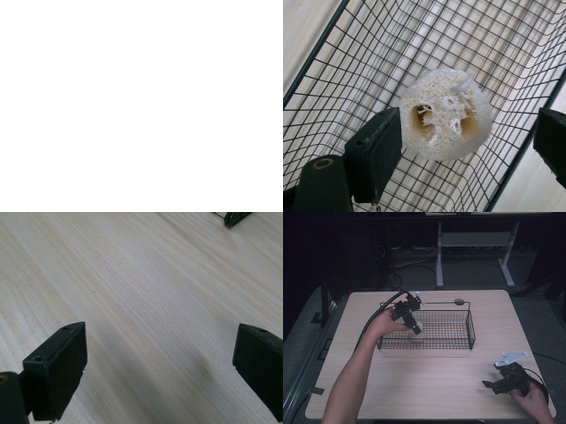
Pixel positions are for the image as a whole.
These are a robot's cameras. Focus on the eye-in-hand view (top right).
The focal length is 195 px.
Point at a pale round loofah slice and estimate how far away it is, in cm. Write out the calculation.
Location: (445, 115)
Edges: (440, 68), (452, 159)
Span in pixels = sqrt((452 - 440)**2 + (159 - 68)**2) = 92 px
True span ~ 6.0 cm
Depth = focal length * true span / span in pixels = 195 * 6.0 / 92 = 12.7 cm
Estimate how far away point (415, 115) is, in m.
0.124
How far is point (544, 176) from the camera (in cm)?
20.5
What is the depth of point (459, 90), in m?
0.113
